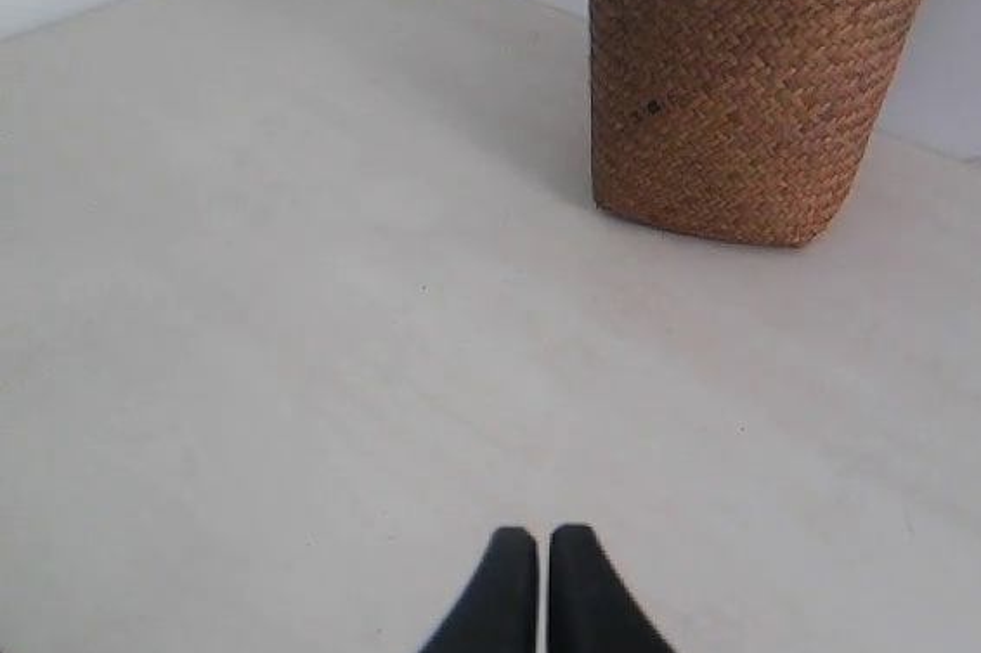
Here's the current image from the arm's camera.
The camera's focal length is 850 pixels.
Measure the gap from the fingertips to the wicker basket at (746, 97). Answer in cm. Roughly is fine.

The distance separating the wicker basket at (746, 97) from the fingertips is 43 cm.

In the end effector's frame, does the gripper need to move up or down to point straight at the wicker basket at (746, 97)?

In the gripper's own frame, pointing straight at the wicker basket at (746, 97) requires the gripper to move up.

